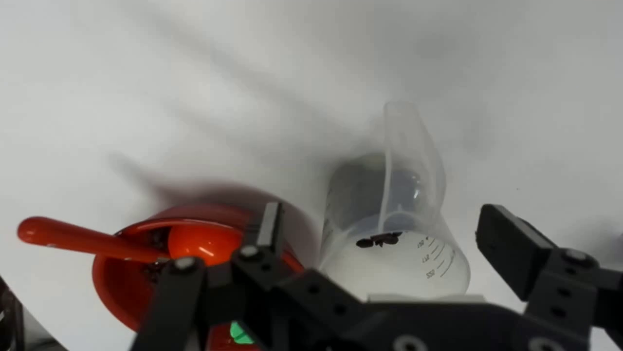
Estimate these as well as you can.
depth at the spot at [421, 337] - 7.4cm.
Euclidean the spot at [421, 337]–the spot at [226, 219] - 17.0cm.
the spot at [292, 46] range from camera - 20.8cm.
depth reading for the spot at [226, 219] - 22.6cm.
distance between the spot at [292, 46] and the spot at [308, 221] - 14.0cm.
